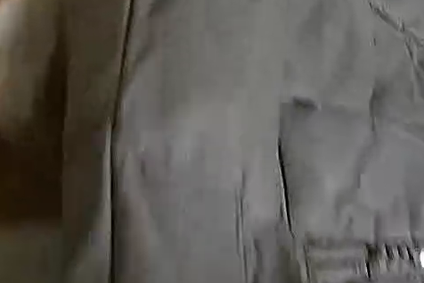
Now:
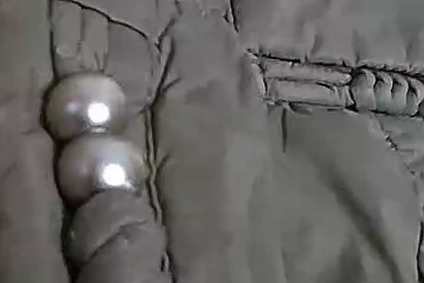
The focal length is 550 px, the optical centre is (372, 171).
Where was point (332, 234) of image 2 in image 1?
out of view
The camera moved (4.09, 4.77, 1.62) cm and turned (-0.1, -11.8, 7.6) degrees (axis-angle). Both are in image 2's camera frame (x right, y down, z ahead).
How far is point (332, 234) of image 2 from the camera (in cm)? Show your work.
Same point in image 1: out of view, so can't triangulate
Estimated depth ≈ 11.9 cm
